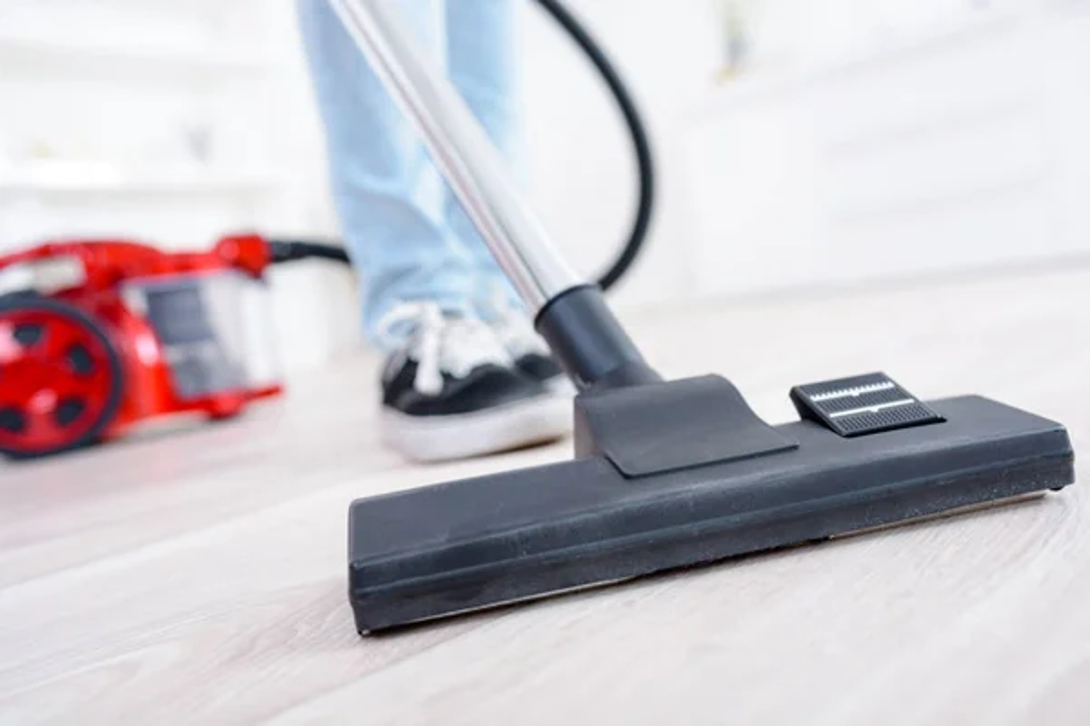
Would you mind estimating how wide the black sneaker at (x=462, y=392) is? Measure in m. 0.10 meters
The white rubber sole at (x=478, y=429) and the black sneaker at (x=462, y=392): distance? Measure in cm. 3 centimeters
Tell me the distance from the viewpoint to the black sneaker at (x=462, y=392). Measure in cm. 90 centimeters
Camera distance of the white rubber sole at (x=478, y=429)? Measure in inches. 35 inches
